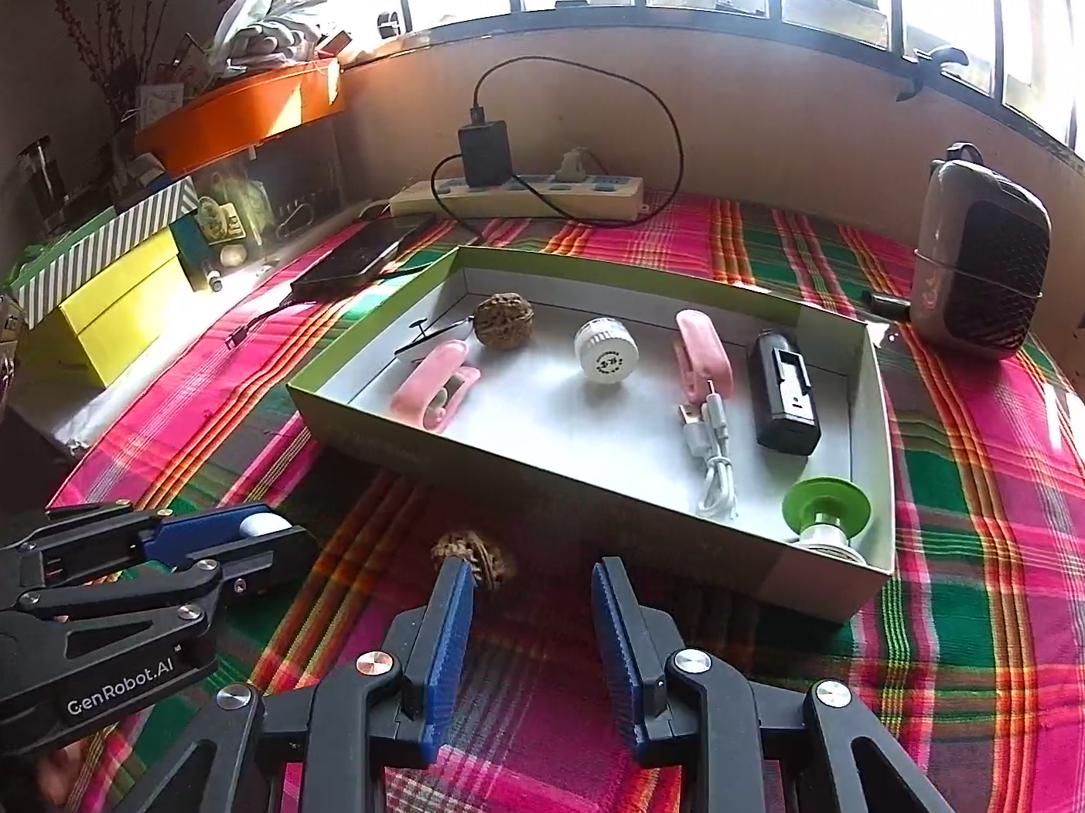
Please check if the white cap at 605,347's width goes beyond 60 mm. no
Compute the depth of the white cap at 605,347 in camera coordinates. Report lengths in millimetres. It's 206 mm away.
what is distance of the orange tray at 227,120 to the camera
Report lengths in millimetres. 323 mm, roughly.
